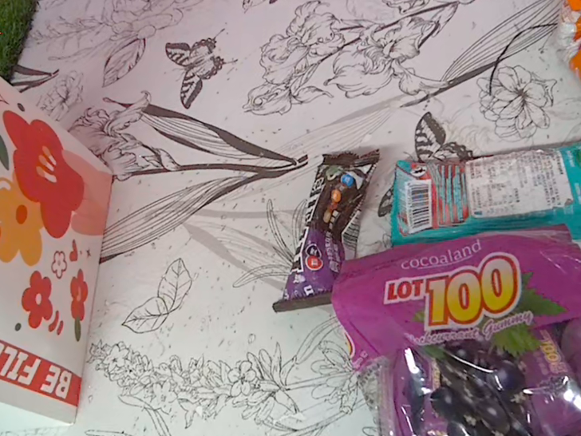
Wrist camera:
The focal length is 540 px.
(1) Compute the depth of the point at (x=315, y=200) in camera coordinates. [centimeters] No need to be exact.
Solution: It's roughly 39 centimeters from the lens.
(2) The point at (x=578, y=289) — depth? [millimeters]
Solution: That's 250 millimeters.
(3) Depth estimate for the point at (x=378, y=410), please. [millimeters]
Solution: It's 313 millimeters away.
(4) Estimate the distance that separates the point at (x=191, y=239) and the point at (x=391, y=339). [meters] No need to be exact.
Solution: About 0.21 meters, straight-line.
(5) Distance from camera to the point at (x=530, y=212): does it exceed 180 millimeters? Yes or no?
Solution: yes
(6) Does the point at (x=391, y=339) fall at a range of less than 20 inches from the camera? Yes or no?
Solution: yes
